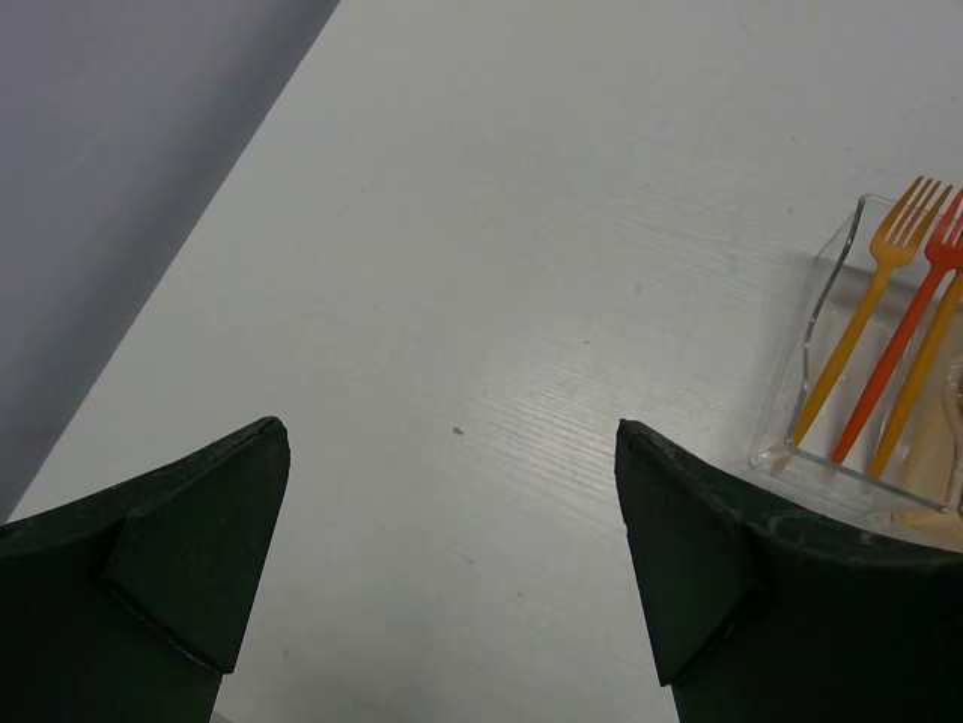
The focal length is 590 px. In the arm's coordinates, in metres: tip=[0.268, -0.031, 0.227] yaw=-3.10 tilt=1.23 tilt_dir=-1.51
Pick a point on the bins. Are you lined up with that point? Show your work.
Bins: at (861, 476)
Where the gripper would land if lowered vertically: (485, 518)
Gap right in the image ≈ 0.192 m
Gap up in the image ≈ 0.013 m
Image right, in the arm's axes = (cos(yaw), sin(yaw)) = (cos(-3.10), sin(-3.10)) = (-0.999, -0.042)
Image up, in the arm's axes = (-sin(yaw), cos(yaw)) = (0.042, -0.999)
Move = gap right × image right + gap up × image up = 0.192 × (-0.999, -0.042) + 0.013 × (0.042, -0.999) = (-0.191, -0.021) m
New position = tip + move = (0.268, -0.031) + (-0.191, -0.021) = (0.077, -0.052) m
Distance to move = √((-0.191)² + (-0.021)²) = 0.192 m
Lined up (within 0.02 m)? 0.192 ≥ 0.02, so no
